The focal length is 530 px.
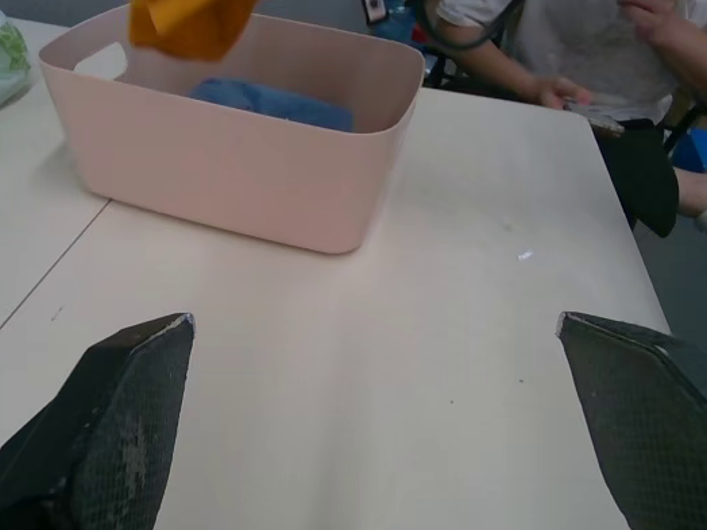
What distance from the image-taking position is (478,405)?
281 millimetres

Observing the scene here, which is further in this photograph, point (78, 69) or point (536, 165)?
point (536, 165)

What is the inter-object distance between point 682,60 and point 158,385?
1019 mm

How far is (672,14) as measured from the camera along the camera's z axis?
2.724 ft

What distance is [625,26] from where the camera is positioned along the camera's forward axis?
89.0 cm

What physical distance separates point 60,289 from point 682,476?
0.34 metres

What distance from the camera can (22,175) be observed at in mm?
413

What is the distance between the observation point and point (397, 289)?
1.140ft

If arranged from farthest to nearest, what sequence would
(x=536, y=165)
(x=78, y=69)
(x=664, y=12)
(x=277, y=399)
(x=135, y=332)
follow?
(x=664, y=12), (x=536, y=165), (x=78, y=69), (x=277, y=399), (x=135, y=332)

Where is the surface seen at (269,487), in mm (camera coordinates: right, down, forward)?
(-39, 102, 238)

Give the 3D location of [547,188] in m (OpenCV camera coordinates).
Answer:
(0.166, -0.066, 0.464)

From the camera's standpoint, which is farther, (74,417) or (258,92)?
(258,92)

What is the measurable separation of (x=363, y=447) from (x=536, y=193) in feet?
0.95

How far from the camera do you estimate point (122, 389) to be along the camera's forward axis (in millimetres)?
65

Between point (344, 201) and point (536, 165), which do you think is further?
point (536, 165)

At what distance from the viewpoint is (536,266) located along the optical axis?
14.97 inches

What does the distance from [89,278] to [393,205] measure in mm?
225

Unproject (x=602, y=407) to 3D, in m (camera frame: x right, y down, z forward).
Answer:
(0.040, 0.023, 0.087)

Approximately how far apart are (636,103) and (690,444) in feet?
3.40

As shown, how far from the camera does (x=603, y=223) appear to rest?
1.412 feet

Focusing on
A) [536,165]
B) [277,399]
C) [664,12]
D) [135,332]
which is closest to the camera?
[135,332]

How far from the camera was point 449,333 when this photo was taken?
0.32 m

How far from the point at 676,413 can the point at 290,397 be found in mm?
226
